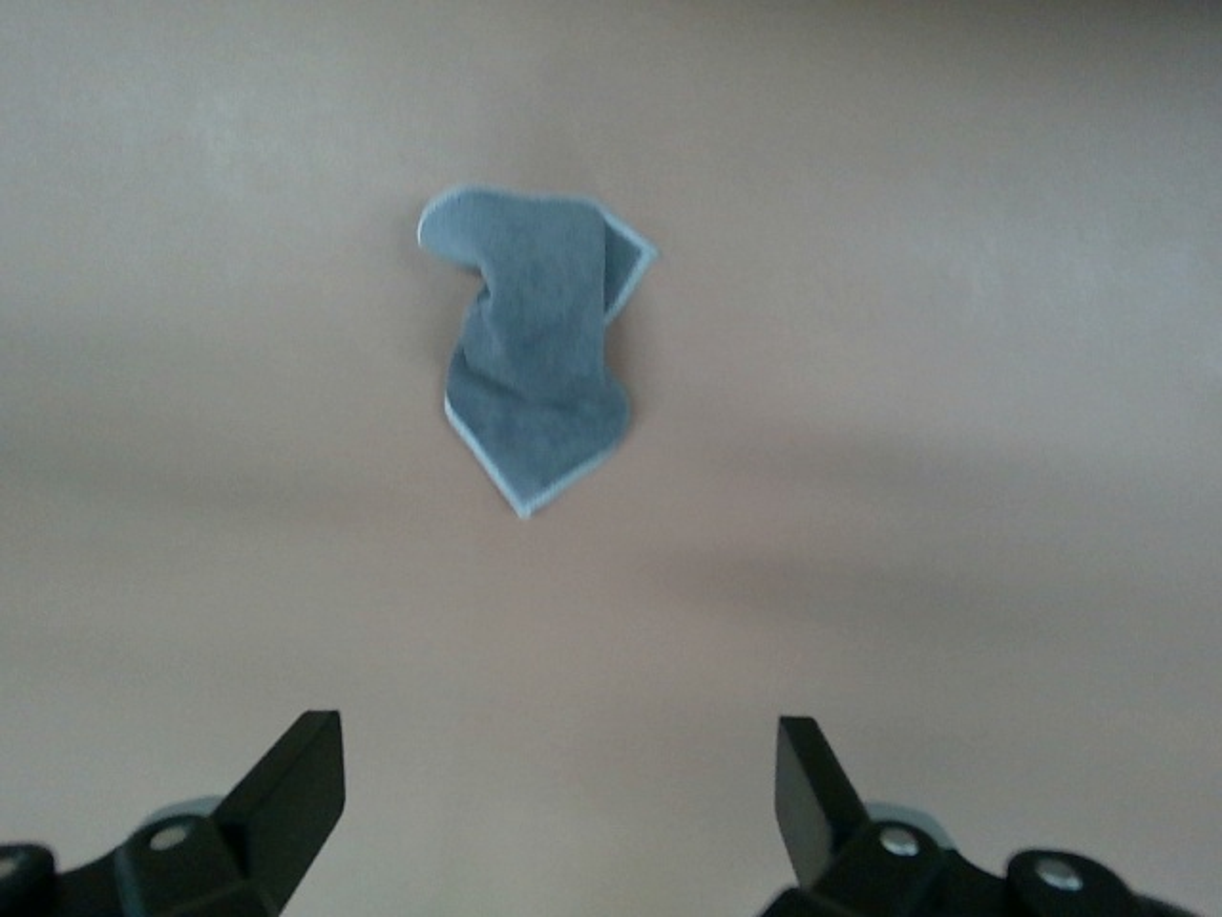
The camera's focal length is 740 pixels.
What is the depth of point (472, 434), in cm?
48.9
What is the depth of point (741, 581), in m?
0.520
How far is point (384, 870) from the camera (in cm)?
57.2
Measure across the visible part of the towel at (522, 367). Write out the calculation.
True size ≈ 19.8 cm
Edges: (507, 501), (542, 197)
Apparent size = √((542 - 507)² + (501 - 197)²) = 306 px
